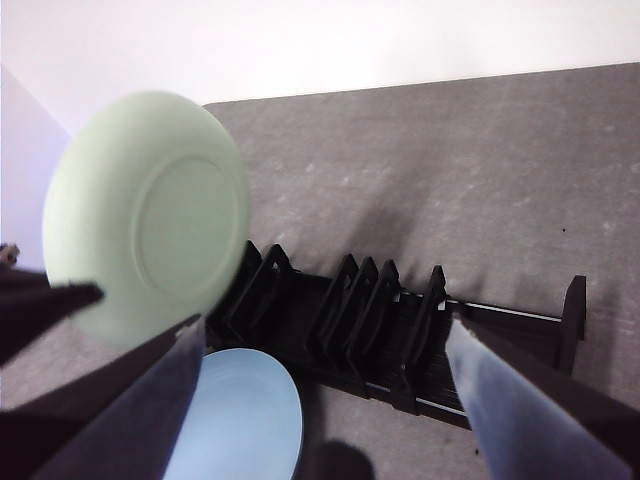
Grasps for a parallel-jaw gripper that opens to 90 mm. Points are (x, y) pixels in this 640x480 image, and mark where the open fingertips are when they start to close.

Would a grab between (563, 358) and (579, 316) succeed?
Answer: No

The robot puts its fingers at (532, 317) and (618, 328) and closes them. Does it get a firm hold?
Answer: Yes

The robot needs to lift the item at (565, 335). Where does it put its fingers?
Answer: [[547, 332], [595, 342]]

